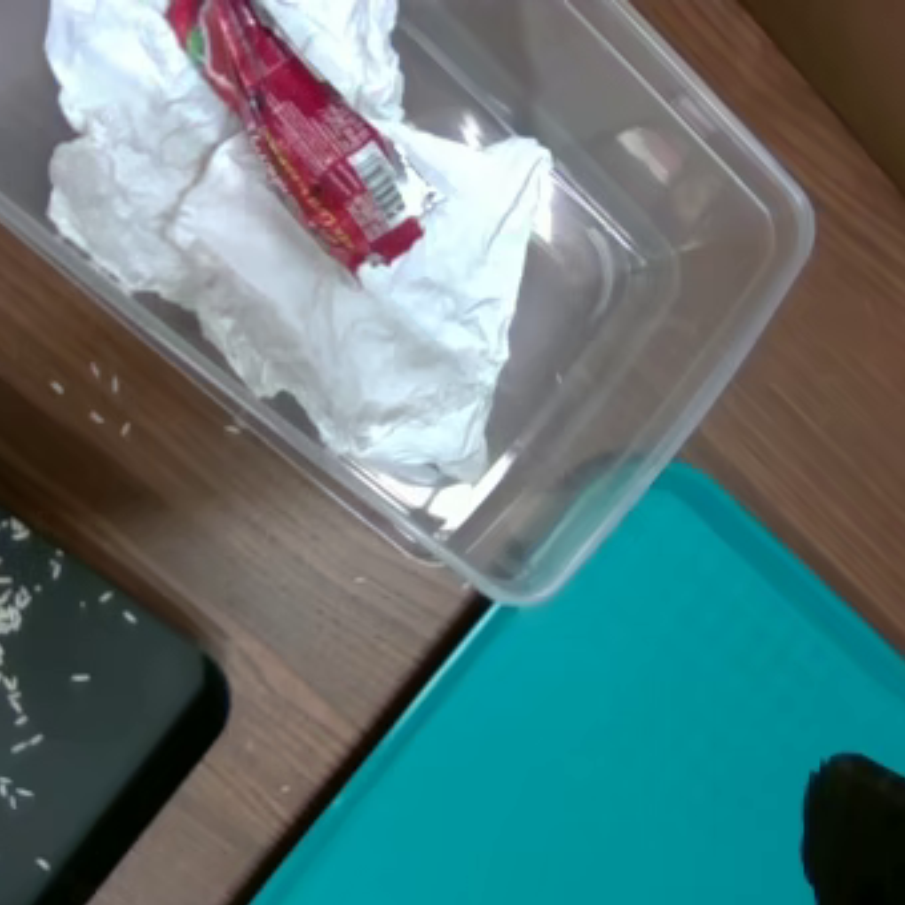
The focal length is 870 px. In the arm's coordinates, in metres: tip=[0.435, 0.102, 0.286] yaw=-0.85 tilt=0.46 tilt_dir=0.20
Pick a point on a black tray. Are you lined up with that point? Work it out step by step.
Black tray: at (131, 727)
Spot straight below the gripper: (236, 513)
Gap right in the picture: about -0.046 m
Gap up in the picture: about -0.093 m
Picture right, in the arm's axes = (cos(yaw), sin(yaw)) = (cos(-0.85), sin(-0.85)) = (0.660, -0.751)
Picture up, in the arm's axes = (-sin(yaw), cos(yaw)) = (0.751, 0.660)
Move = gap right * picture right + gap up * picture up = -0.046 * (0.660, -0.751) + (-0.093) * (0.751, 0.660) = (-0.100, -0.027) m
Target = tip + move = (0.435, 0.102) + (-0.100, -0.027) = (0.335, 0.075) m
Length of the move = sqrt((-0.100)^2 + (-0.027)^2) = 0.104 m
Lined up (within 0.02 m)? 0.104 >= 0.02, so no
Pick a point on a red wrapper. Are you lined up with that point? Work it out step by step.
Red wrapper: at (344, 177)
Spot straight below the gripper: (236, 513)
Gap right in the picture: about 0.040 m
Gap up in the picture: about 0.137 m
Picture right, in the arm's axes = (cos(yaw), sin(yaw)) = (cos(-0.85), sin(-0.85)) = (0.660, -0.751)
Picture up, in the arm's axes = (-sin(yaw), cos(yaw)) = (0.751, 0.660)
Move = gap right * picture right + gap up * picture up = 0.040 * (0.660, -0.751) + 0.137 * (0.751, 0.660) = (0.129, 0.060) m
Target = tip + move = (0.435, 0.102) + (0.129, 0.060) = (0.564, 0.162) m
Length of the move = sqrt(0.129^2 + 0.060^2) = 0.142 m
Lined up (within 0.02 m)? 0.142 >= 0.02, so no
